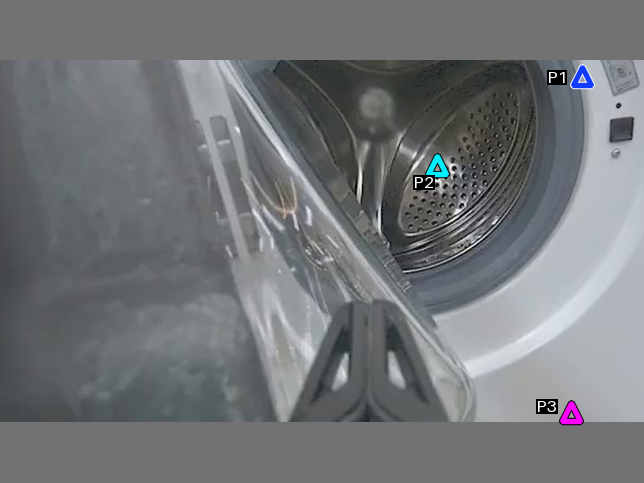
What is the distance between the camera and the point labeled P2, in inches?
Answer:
35.0 in
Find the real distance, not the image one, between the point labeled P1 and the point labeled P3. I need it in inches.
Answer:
14.3 in
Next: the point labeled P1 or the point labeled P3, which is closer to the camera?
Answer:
the point labeled P1
